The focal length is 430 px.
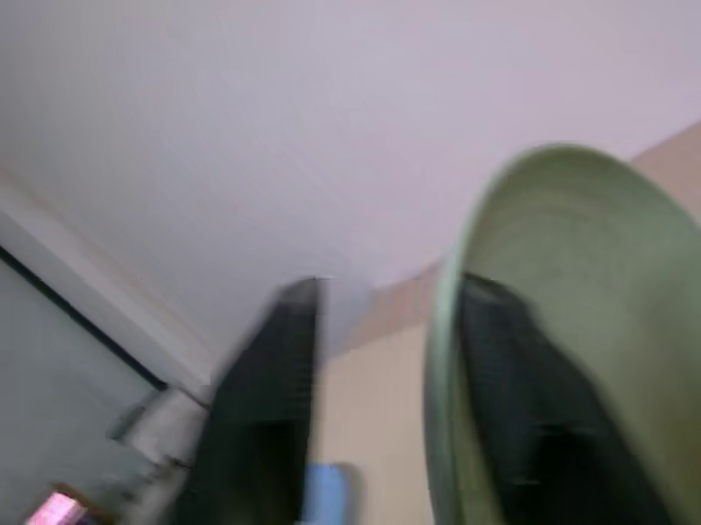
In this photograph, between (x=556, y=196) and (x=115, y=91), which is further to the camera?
(x=115, y=91)

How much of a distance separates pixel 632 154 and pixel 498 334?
1.944 ft

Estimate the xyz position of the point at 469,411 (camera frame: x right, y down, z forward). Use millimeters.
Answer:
(22, 26, 76)

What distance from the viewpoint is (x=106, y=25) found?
0.810 m

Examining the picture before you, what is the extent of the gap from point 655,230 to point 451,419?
138 mm

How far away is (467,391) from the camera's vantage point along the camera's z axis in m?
0.078

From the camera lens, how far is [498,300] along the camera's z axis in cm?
8.1

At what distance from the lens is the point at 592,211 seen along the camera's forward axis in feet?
0.513

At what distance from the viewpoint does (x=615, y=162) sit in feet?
0.506

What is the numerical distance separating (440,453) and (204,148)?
0.912 meters

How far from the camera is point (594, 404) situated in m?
0.065

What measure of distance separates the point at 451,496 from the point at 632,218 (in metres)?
0.138

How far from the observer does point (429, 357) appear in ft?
0.290

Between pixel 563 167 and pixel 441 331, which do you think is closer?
pixel 441 331

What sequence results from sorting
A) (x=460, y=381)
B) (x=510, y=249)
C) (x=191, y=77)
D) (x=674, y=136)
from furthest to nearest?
1. (x=191, y=77)
2. (x=674, y=136)
3. (x=510, y=249)
4. (x=460, y=381)

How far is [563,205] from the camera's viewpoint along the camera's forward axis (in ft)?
0.493

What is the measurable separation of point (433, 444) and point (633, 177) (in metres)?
0.137

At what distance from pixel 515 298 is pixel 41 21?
1116 mm

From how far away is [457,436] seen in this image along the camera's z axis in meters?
0.080

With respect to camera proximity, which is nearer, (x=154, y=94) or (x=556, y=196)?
(x=556, y=196)

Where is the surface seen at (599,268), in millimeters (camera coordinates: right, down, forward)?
(92, 2, 154)

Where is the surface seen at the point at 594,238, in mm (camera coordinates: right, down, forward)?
(90, -8, 156)

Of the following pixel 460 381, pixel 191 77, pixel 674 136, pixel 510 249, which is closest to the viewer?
pixel 460 381
